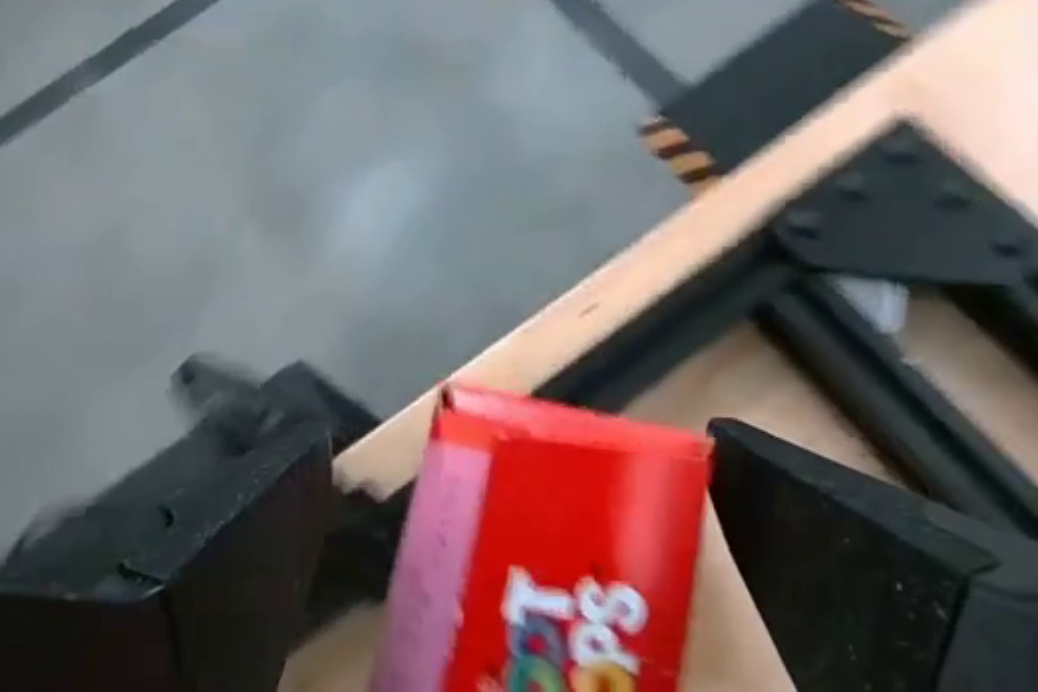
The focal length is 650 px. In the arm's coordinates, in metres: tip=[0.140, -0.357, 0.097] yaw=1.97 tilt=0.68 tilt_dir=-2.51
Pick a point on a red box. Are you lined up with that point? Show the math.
Red box: pixel (561, 543)
Going straight down, the gripper lands at: (526, 445)
Error right in the picture ≈ 0.005 m
Error up in the picture ≈ -0.015 m
Picture right, in the arm's axes = (cos(yaw), sin(yaw)) = (cos(1.97), sin(1.97)) = (-0.389, 0.921)
Picture up, in the arm's axes = (-sin(yaw), cos(yaw)) = (-0.921, -0.389)
Move = error right · picture right + error up · picture up = 0.005 · (-0.389, 0.921) + (-0.015) · (-0.921, -0.389) = (0.012, 0.010) m
Goal = tip + move = (0.140, -0.357) + (0.012, 0.010) = (0.152, -0.347) m
Distance to move = √(0.012² + 0.010²) = 0.016 m
Lined up (within 0.02 m)? 0.016 < 0.02, so yes
